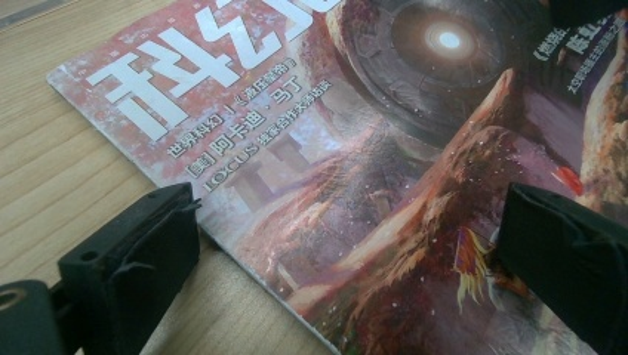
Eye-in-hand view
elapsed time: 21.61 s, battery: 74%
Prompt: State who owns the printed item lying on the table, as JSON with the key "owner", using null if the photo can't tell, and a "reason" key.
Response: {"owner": null, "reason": "The photo doesn't show who owns it."}

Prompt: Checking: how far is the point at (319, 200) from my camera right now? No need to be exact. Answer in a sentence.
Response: The camera's distance to the point at (319, 200) comes out to 10 cm.

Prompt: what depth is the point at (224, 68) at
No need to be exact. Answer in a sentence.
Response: The distance between the lens and the point at (224, 68) is 12 cm.

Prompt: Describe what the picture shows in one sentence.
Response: A magazine with Chinese text and a colorful illustrated cover of a rocky, otherworldly scene lies on a light wooden surface, with black gripper fingers at the edges of the view.

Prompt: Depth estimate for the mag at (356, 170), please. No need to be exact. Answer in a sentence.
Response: The z-distance from the camera to the mag at (356, 170) is 11 cm.

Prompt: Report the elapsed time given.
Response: 21.61 s

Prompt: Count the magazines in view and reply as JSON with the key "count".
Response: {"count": 1}

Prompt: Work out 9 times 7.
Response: 63

